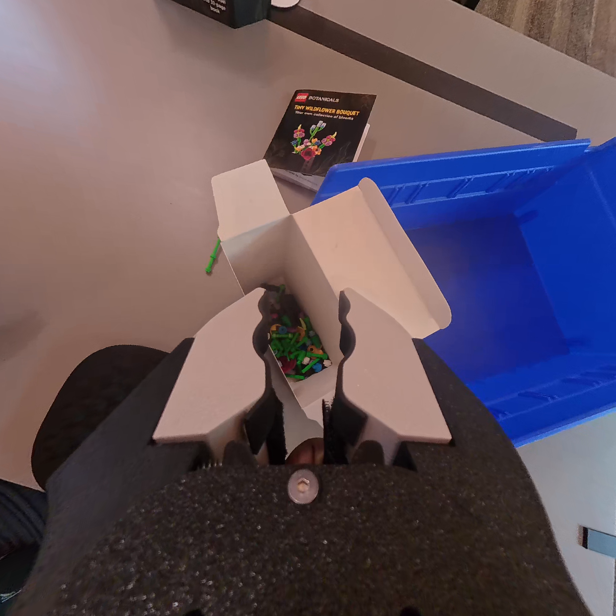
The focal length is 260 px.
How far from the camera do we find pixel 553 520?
0.261m

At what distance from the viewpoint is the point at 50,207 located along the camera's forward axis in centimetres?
25.2

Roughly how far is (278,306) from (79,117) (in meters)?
0.295

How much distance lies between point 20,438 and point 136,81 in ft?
1.233

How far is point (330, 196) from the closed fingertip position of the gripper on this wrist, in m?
0.109

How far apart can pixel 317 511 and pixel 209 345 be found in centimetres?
6.0

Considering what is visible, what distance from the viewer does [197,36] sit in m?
0.317

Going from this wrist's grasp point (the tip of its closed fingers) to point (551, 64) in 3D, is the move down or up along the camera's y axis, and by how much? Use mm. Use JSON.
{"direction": "up", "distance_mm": 372}

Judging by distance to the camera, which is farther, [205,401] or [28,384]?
[28,384]

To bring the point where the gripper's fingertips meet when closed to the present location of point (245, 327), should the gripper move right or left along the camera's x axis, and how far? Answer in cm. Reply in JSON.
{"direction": "left", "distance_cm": 2.2}

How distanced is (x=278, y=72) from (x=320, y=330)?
33.4cm

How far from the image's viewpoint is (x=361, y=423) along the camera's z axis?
6.9 cm

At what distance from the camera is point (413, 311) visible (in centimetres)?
13.4

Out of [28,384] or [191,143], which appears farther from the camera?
[191,143]

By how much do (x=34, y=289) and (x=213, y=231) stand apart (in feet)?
0.545

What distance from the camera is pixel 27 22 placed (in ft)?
0.943

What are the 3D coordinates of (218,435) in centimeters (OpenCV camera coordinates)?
(-2.2, 3.1, 6.3)

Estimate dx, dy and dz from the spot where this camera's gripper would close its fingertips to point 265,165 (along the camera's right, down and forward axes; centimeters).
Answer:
(-2.4, -7.7, 1.0)

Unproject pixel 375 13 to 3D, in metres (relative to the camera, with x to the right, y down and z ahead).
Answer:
(0.096, -0.420, 0.369)

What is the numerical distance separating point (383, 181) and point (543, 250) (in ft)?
0.790

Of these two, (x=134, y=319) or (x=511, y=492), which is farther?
(x=134, y=319)

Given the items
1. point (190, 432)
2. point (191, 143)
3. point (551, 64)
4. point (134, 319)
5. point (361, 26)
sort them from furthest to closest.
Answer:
1. point (551, 64)
2. point (361, 26)
3. point (191, 143)
4. point (134, 319)
5. point (190, 432)

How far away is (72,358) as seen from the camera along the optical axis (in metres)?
0.229

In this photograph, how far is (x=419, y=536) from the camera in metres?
0.044

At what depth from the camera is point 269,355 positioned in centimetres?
25.0

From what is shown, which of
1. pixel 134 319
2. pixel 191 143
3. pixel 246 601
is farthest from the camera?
pixel 191 143

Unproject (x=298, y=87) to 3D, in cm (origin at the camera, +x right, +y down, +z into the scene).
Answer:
(-1.2, -27.7, 32.4)
